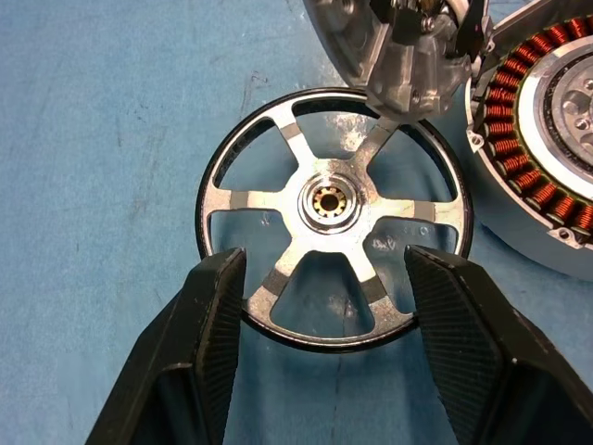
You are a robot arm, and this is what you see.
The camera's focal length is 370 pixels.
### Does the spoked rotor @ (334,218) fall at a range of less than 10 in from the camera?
yes

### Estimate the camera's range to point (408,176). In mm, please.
about 133 mm

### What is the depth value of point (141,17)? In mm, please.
about 184 mm

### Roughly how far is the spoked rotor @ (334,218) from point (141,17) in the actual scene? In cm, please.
about 15.4 cm

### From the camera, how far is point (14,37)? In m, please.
about 0.198 m

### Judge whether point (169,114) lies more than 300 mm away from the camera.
no

